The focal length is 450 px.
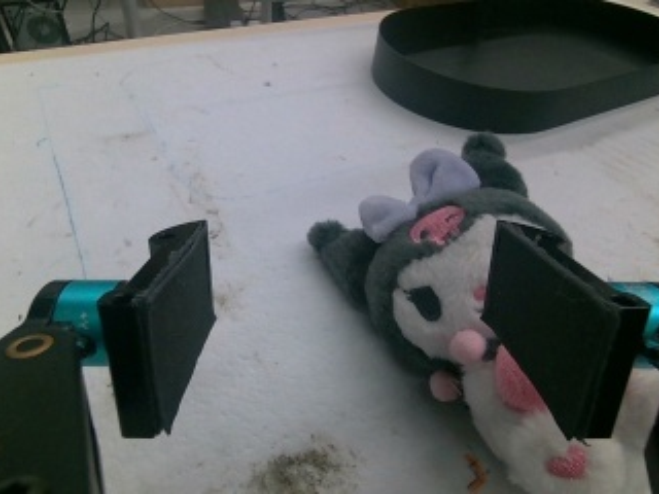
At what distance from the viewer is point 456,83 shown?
280 mm

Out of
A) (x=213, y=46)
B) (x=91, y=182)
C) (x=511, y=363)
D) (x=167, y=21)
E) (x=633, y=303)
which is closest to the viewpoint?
(x=633, y=303)

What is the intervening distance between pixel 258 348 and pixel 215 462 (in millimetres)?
42

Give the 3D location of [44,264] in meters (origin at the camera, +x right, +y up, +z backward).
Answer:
(-0.121, -0.007, -0.183)

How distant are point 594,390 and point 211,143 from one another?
233mm

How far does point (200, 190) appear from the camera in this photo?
0.748ft

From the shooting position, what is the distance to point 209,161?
0.246m

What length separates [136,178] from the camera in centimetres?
23.0

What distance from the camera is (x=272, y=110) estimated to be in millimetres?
294

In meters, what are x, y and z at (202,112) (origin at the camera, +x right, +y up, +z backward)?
(-0.082, 0.087, -0.284)

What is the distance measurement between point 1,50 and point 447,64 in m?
1.271

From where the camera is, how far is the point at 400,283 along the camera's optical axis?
0.149 meters

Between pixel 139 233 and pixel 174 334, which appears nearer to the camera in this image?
pixel 174 334

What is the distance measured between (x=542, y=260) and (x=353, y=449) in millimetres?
91

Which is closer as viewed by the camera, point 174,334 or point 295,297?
point 174,334

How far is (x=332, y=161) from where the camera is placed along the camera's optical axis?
257 millimetres

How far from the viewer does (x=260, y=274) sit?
191 millimetres

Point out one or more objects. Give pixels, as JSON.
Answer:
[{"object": "plush toy", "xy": [476, 309]}]
